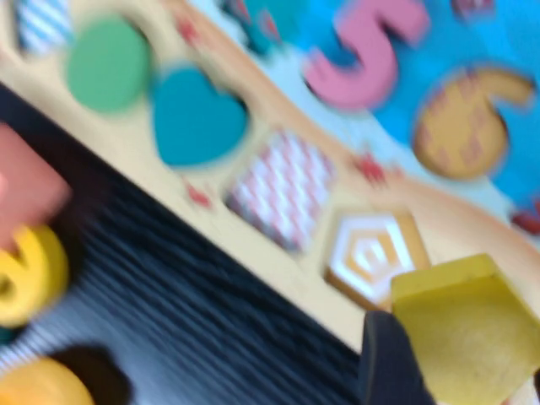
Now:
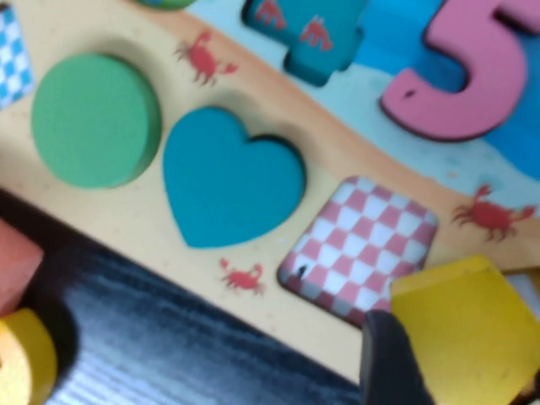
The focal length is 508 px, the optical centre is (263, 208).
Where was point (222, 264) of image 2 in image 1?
[183, 180]
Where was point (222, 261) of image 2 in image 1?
[183, 178]
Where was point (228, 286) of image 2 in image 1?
[186, 197]
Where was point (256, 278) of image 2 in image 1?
[206, 194]
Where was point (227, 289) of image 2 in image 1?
[185, 202]
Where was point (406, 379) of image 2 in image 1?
on the gripper
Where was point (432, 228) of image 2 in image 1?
[331, 171]
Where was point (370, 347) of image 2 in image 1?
on the gripper
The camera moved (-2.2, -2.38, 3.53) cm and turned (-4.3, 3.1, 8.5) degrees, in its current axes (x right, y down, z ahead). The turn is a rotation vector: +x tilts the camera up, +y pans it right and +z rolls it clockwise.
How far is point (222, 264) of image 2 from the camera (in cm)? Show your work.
In image 1: (183, 180)
Lens distortion: small
With the camera's turn undone = (183, 180) rotated by (4.3, -3.1, -8.5) degrees = (148, 156)
Shift in y = 156 - 264 = -108 px
Pixels from centre = 156 - 208 = -52 px
Depth = (focal length * move down - pixels from centre * move ahead) / shift = (508 * (-2.38) - (-52) * 3.53) / (-108) = (-1209.04 - (-183.56)) / (-108) = -1025.48 / (-108) = 9.5 cm
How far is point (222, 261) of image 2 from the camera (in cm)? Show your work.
In image 1: (183, 178)
Lens distortion: small
With the camera's turn undone = (183, 178) rotated by (4.3, -3.1, -8.5) degrees = (148, 154)
Shift in y = 154 - 261 = -107 px
Pixels from centre = 154 - 208 = -54 px
Depth = (focal length * move down - pixels from centre * move ahead) / shift = (508 * (-2.38) - (-54) * 3.53) / (-107) = (-1209.04 - (-190.62)) / (-107) = -1018.42 / (-107) = 9.5 cm
